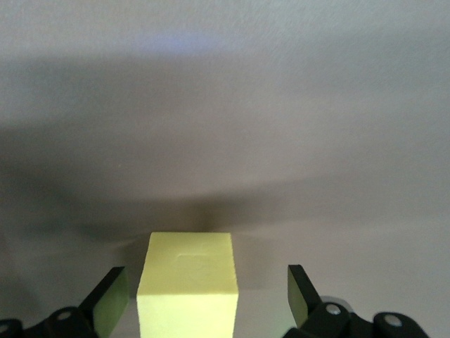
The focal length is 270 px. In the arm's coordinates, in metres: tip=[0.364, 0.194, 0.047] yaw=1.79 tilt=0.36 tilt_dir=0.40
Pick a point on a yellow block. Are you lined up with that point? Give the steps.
Yellow block: at (188, 285)
Spot straight below the gripper: (207, 215)
Gap right in the picture ≈ -0.014 m
Gap up in the picture ≈ -0.016 m
Picture right, in the arm's axes = (cos(yaw), sin(yaw)) = (cos(1.79), sin(1.79)) = (-0.217, 0.976)
Picture up, in the arm's axes = (-sin(yaw), cos(yaw)) = (-0.976, -0.217)
Move = gap right · picture right + gap up · picture up = -0.014 · (-0.217, 0.976) + (-0.016) · (-0.976, -0.217) = (0.019, -0.010) m
New position = tip + move = (0.364, 0.194) + (0.019, -0.010) = (0.383, 0.184) m
Distance to move = √(0.019² + (-0.010)²) = 0.021 m
Lined up (within 0.02 m)? 0.021 ≥ 0.02, so no
